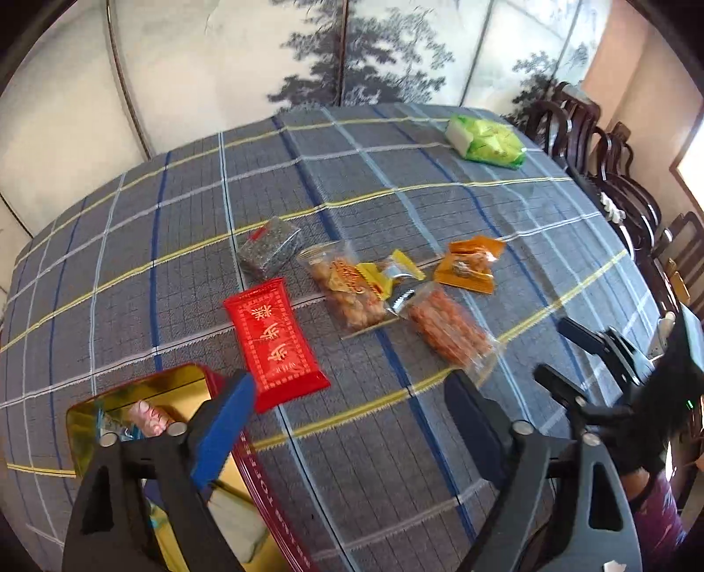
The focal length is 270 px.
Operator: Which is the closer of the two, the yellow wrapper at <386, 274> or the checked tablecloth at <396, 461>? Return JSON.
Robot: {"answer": "checked tablecloth"}
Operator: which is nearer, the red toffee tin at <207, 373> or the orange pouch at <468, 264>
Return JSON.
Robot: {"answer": "red toffee tin"}
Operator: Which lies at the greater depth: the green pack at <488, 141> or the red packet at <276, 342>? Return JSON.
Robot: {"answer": "green pack"}
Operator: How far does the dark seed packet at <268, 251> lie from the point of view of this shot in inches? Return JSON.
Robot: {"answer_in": 9.4}
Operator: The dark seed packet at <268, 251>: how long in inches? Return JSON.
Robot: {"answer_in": 2.6}
